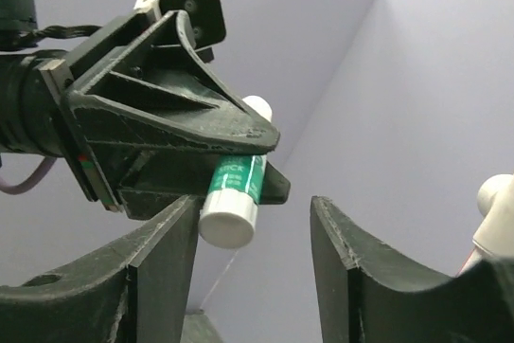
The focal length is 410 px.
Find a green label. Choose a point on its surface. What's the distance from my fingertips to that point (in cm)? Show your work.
Where the fingertips would meet: pixel (254, 206), depth ≈ 14.9 cm
Green label: pixel (239, 171), depth ≈ 15.2 cm
Ahead = object depth - fingertip depth = 15.2 - 14.9 = 0.3 cm
Right of the fingertips ≈ -0.6 cm
Down from the fingertips ≈ -1.3 cm
Total distance = √(ahead² + right² + down²) = √(0.3² + (-0.6)² + (-1.3)²) = 1.5 cm
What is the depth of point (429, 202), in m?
0.717
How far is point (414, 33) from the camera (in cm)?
81.4
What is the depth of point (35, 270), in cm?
72.8
